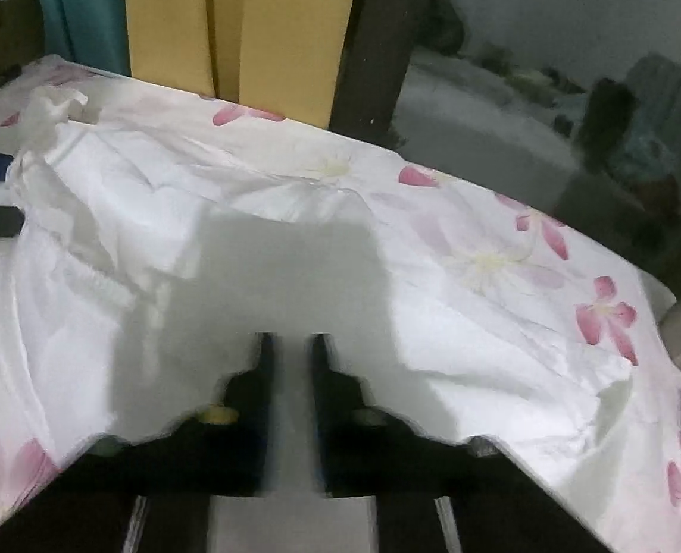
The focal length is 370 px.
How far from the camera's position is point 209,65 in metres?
0.32

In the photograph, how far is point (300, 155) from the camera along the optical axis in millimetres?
308

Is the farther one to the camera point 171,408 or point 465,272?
point 465,272

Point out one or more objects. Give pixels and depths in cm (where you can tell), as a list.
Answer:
- dark glass door [564, 68]
- white garment [206, 228]: 17.5 cm

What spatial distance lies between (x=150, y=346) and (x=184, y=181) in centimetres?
9.9

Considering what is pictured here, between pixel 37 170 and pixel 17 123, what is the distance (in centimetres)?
20.8

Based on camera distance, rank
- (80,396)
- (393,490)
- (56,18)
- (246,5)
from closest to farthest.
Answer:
(393,490) → (80,396) → (246,5) → (56,18)

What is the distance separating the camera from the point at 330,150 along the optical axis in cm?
32.5

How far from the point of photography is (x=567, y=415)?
0.614 ft

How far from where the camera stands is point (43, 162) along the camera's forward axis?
0.17m

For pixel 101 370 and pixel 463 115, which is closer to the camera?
pixel 101 370

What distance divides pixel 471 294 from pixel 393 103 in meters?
0.26

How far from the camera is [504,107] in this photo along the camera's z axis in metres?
0.47

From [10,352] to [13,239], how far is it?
0.06 m

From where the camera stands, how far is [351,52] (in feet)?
1.11

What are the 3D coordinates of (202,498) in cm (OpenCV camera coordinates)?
(-2.7, 4.8, 6.3)

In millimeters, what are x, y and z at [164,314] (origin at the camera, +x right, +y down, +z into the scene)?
(-77, 18, 148)

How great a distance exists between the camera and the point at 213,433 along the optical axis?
77 millimetres
